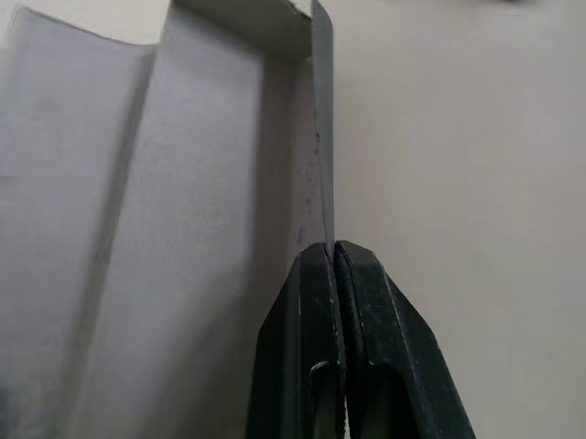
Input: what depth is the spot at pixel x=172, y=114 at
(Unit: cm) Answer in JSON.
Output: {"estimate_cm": 13.0}
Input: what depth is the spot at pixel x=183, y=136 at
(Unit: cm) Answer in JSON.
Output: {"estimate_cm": 12.7}
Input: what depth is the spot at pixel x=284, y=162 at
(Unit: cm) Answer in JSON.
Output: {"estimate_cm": 13.1}
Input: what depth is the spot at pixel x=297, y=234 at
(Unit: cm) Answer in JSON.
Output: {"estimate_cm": 11.6}
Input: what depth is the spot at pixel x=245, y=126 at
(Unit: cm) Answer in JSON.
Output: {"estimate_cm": 13.4}
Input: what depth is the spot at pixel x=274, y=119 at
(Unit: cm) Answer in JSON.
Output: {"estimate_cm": 13.7}
